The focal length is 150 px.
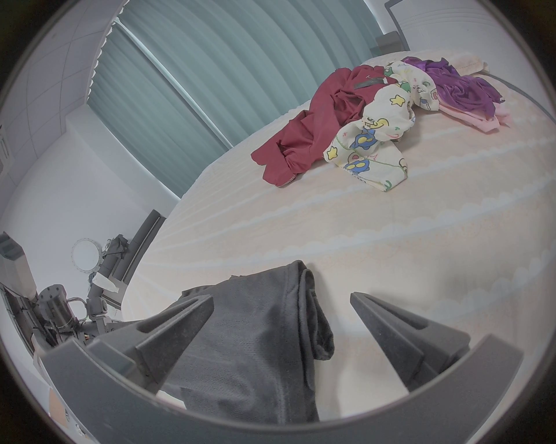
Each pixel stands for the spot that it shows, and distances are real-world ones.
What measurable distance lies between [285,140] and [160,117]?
79.61 inches

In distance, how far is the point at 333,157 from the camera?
0.692ft

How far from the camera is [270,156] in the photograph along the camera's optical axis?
301mm

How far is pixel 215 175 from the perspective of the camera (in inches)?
32.23

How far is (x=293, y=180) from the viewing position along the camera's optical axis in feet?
0.904

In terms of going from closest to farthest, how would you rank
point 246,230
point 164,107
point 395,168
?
1. point 395,168
2. point 246,230
3. point 164,107

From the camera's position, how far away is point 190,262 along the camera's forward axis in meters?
0.320

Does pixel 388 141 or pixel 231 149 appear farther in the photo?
pixel 231 149

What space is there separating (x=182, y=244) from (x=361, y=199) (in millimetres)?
494

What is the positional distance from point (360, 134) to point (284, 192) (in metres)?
0.156

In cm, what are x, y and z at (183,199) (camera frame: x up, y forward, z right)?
(18.0, 105.8, -74.5)

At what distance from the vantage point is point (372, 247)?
0.409 feet

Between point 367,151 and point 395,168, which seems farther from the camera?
point 367,151

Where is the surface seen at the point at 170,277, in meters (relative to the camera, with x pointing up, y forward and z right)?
(-0.152, 0.346, -0.297)

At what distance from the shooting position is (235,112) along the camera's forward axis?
123.6cm

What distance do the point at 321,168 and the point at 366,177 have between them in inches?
3.70

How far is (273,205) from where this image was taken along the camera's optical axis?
263 millimetres

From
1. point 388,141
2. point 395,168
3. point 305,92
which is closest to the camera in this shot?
point 395,168

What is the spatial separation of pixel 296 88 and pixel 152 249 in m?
1.620

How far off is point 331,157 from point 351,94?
0.143 m

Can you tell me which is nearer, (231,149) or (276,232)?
(276,232)

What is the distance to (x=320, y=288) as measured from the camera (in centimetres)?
13.1

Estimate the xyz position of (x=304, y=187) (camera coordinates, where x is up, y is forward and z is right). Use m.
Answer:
(0.059, 0.244, 0.044)
